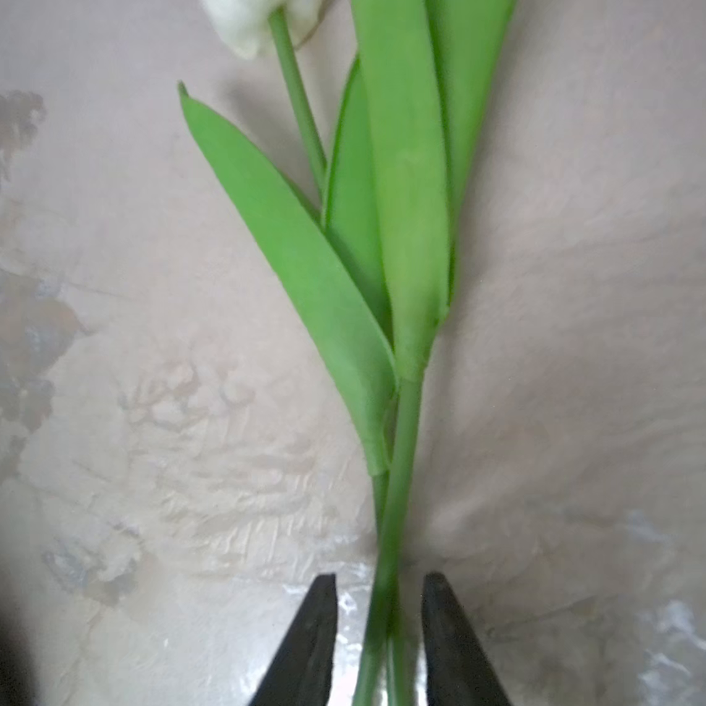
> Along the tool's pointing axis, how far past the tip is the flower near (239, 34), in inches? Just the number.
3.4
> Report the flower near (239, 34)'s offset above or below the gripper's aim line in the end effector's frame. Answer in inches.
up: 4.5
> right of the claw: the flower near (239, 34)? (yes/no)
no
